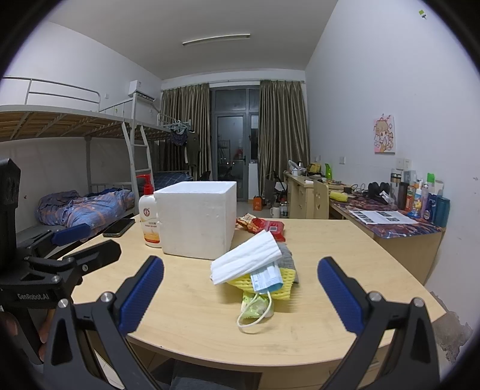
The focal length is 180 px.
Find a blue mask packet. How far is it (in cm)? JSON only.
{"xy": [267, 279], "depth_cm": 25.5}
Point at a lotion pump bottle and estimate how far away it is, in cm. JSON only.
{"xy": [149, 219], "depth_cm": 44.0}
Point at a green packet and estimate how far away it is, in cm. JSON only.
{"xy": [255, 306], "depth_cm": 23.8}
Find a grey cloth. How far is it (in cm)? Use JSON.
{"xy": [286, 256], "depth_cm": 33.4}
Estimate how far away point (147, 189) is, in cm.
43.0
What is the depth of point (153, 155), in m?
3.736
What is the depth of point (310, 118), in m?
3.251
